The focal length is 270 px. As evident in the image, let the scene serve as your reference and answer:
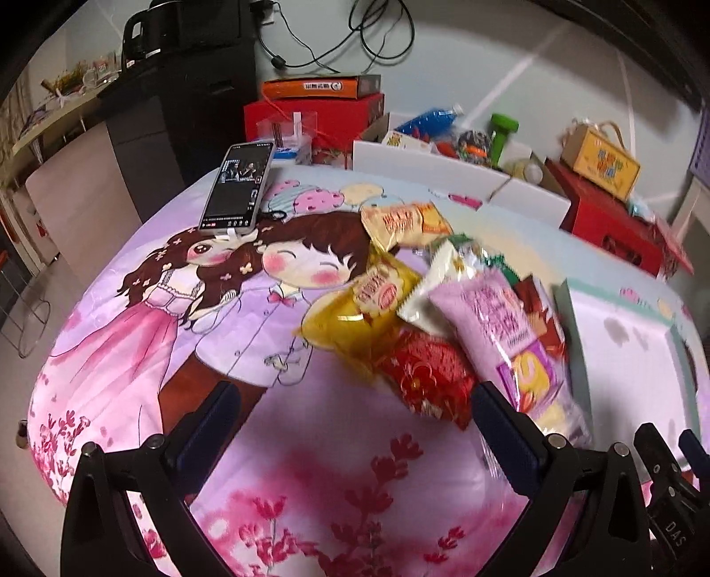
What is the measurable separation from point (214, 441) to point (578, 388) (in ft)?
0.870

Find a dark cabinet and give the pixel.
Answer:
(187, 89)

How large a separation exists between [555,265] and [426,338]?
10.26 inches

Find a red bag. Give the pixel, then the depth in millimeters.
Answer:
[426, 377], 156 millimeters

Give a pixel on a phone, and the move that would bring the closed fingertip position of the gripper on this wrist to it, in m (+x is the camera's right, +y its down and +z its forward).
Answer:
(238, 191), offset (-0.147, -0.180, 0.175)

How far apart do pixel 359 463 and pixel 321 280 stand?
0.158 meters

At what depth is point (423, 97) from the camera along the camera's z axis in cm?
53.4

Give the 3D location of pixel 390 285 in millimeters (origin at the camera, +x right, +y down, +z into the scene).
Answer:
(26, -14, 190)

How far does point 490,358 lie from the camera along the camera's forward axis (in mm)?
132

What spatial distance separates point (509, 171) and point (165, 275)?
0.689 meters

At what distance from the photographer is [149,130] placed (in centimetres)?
36.6

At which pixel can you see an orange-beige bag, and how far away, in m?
(400,222), 0.261 m

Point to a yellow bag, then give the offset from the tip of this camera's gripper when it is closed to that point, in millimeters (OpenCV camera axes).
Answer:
[364,311], offset (8, -31, 49)

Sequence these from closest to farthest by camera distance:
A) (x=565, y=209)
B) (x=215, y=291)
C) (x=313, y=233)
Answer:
(x=215, y=291), (x=313, y=233), (x=565, y=209)

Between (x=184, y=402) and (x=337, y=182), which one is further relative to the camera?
(x=337, y=182)

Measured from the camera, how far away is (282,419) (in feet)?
0.570

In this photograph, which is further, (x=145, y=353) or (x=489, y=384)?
(x=145, y=353)

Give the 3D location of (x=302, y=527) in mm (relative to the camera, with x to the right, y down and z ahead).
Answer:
(-32, 139, 127)

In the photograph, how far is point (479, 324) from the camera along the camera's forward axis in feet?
0.452

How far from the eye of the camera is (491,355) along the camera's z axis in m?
0.132

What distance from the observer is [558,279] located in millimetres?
270

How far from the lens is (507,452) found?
0.071 metres

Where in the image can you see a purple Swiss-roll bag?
(506, 329)
